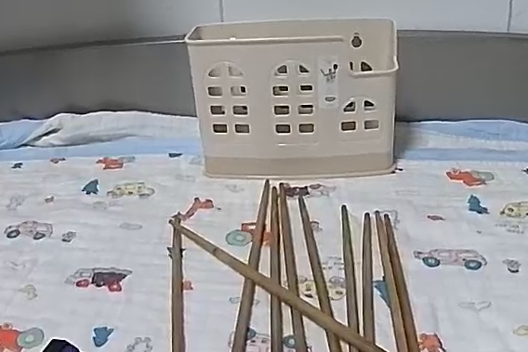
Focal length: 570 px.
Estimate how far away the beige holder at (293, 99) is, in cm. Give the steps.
True size ≈ 18.5 cm
Opposite edges: (197, 104), (394, 95)
Size in pixels = √((394 - 197)² + (104 - 95)²) = 197 px
Depth = focal length × true size / size in pixels = 570 × 18.5 / 197 = 53.5 cm
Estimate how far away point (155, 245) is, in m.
0.465
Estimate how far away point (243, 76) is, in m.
0.511
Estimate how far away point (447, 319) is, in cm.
37.6
